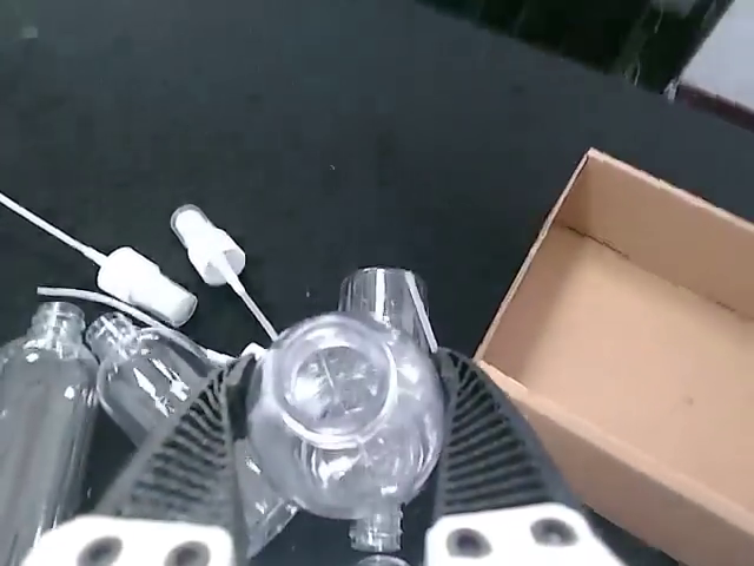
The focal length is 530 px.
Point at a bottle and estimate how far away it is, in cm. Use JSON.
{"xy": [346, 412], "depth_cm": 11.0}
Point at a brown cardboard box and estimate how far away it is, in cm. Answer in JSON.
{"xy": [619, 341], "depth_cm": 26.7}
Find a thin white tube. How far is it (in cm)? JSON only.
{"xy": [83, 250], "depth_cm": 25.9}
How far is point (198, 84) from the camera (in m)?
0.329
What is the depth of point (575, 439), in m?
0.192
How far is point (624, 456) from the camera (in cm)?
18.5
